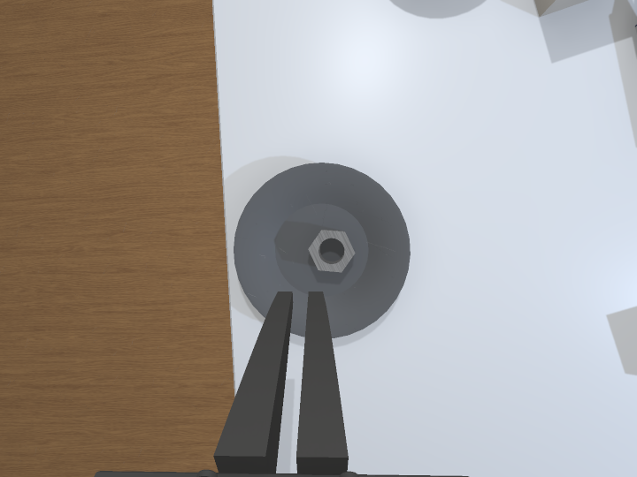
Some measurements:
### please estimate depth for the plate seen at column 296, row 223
10.4 inches.

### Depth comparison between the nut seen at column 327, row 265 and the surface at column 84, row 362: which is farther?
The surface at column 84, row 362.

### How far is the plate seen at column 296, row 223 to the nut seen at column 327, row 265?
1.8 inches.

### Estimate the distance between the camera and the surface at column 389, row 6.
10.1 inches.

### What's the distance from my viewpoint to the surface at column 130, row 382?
41.6 inches.

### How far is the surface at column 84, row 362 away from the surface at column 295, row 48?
49.4 inches.

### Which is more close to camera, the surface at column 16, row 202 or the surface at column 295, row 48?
The surface at column 295, row 48.

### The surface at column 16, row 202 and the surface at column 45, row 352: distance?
20.3 inches.

